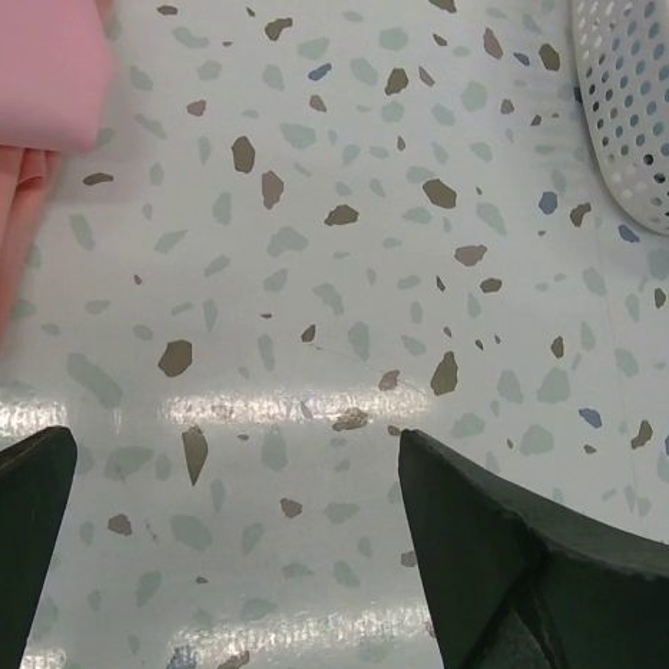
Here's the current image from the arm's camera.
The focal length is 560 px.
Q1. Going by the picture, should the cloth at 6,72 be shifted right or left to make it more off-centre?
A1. left

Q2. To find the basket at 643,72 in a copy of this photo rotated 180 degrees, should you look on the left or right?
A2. left

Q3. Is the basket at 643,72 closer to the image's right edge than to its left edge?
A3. yes

